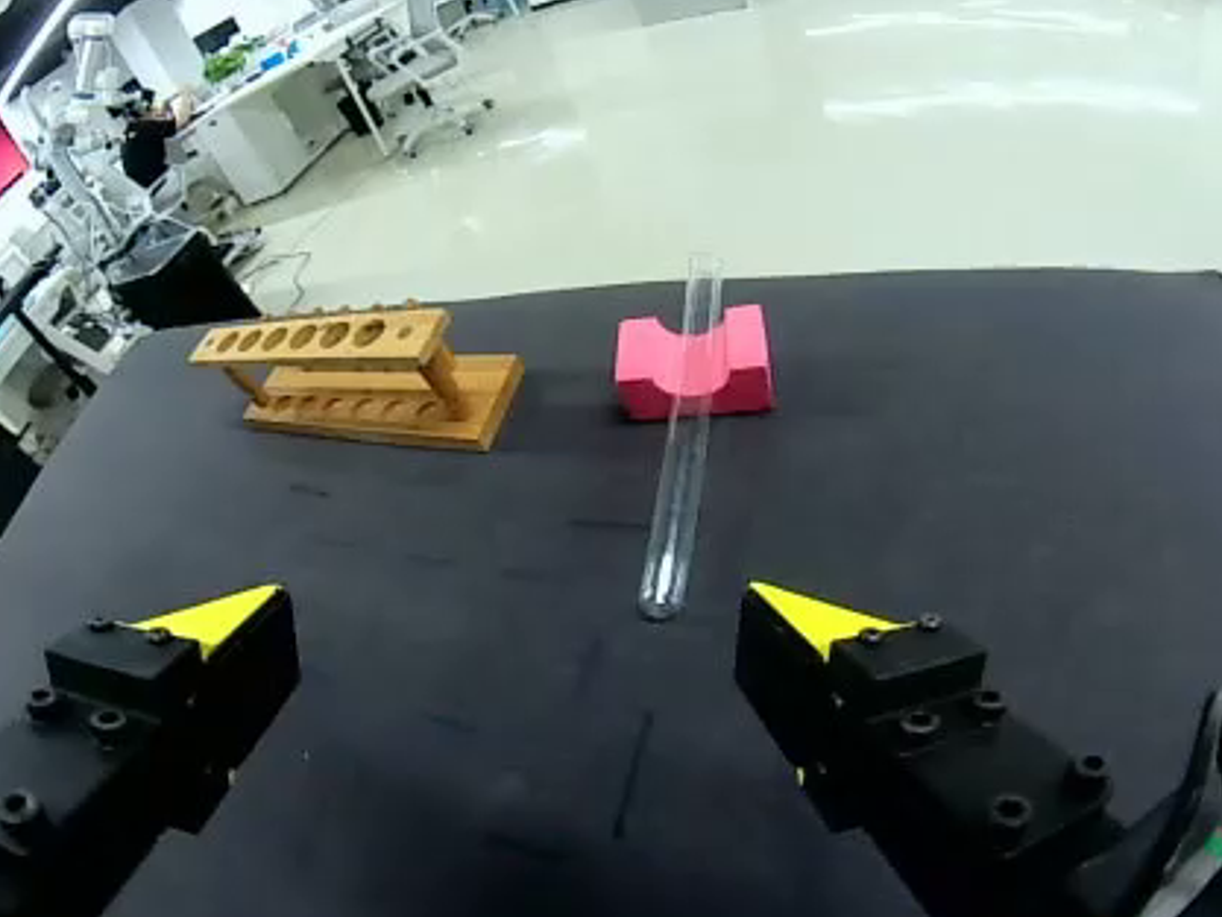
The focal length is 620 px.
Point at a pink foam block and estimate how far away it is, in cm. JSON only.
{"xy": [652, 355], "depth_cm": 32.1}
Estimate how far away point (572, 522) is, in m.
0.312
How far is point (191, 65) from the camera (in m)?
5.319
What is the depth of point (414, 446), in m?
0.393
